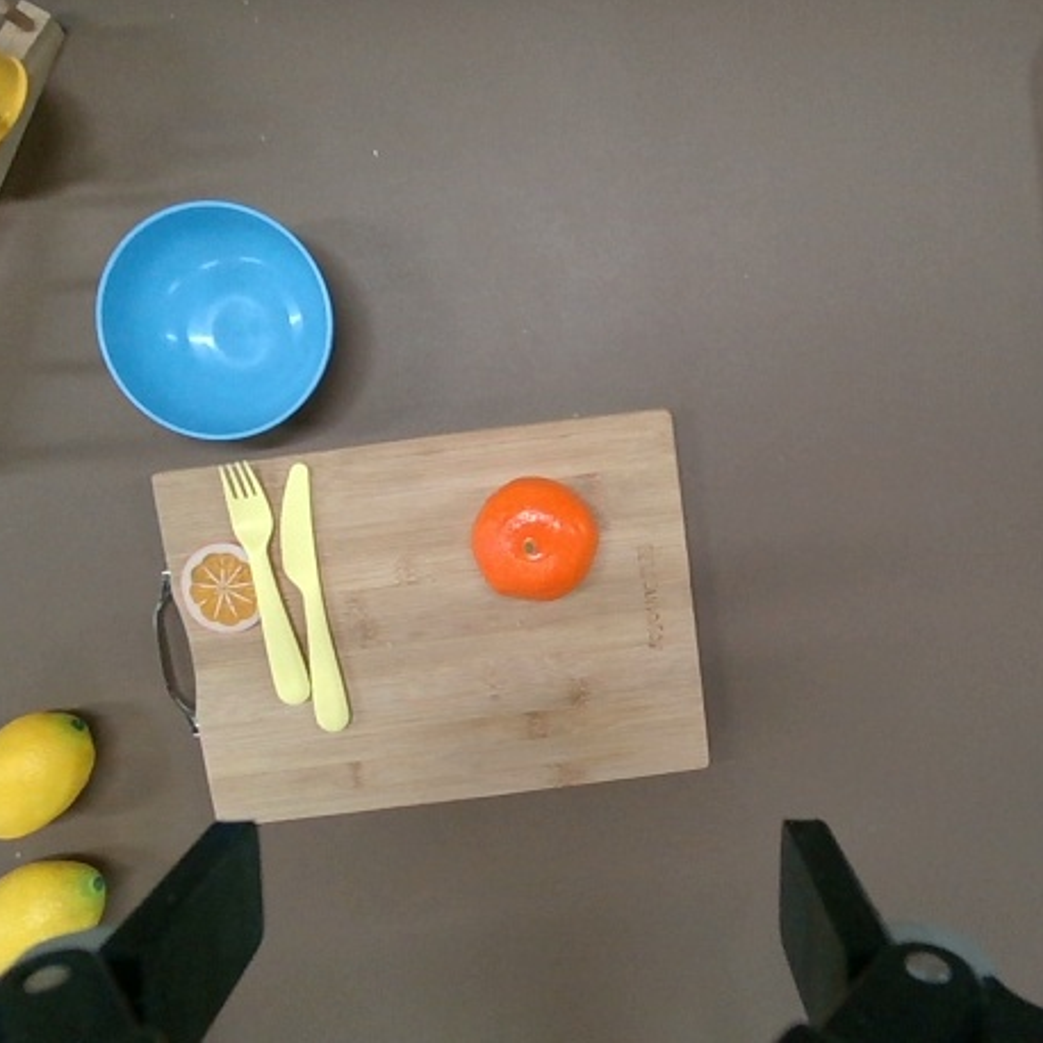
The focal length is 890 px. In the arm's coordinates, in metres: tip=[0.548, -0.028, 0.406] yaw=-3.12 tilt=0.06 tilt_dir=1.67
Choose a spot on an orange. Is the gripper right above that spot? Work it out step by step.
Orange: pixel (534, 536)
Where the gripper would land: (558, 524)
Gap right in the picture ≈ -0.014 m
Gap up in the picture ≈ -0.007 m
Picture right, in the arm's axes = (cos(yaw), sin(yaw)) = (cos(-3.12), sin(-3.12)) = (-1.000, -0.022)
Picture up, in the arm's axes = (-sin(yaw), cos(yaw)) = (0.022, -1.000)
Move = gap right · picture right + gap up · picture up = -0.014 · (-1.000, -0.022) + (-0.007) · (0.022, -1.000) = (0.014, 0.007) m
Goal = tip + move = (0.548, -0.028) + (0.014, 0.007) = (0.562, -0.021) m
Length of the move = √(0.014² + 0.007²) = 0.016 m
Lined up (within 0.02 m)? 0.016 < 0.02, so yes
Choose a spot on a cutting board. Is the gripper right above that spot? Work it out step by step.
Cutting board: pixel (483, 691)
Where the gripper would land: (558, 524)
Gap right in the picture ≈ -0.052 m
Gap up in the picture ≈ -0.118 m
Picture right, in the arm's axes = (cos(yaw), sin(yaw)) = (cos(-3.12), sin(-3.12)) = (-1.000, -0.022)
Picture up, in the arm's axes = (-sin(yaw), cos(yaw)) = (0.022, -1.000)
Move = gap right · picture right + gap up · picture up = -0.052 · (-1.000, -0.022) + (-0.118) · (0.022, -1.000) = (0.049, 0.119) m
Goal = tip + move = (0.548, -0.028) + (0.049, 0.119) = (0.597, 0.091) m
Length of the move = √(0.049² + 0.119²) = 0.129 m
Lined up (within 0.02 m)? 0.129 ≥ 0.02, so no
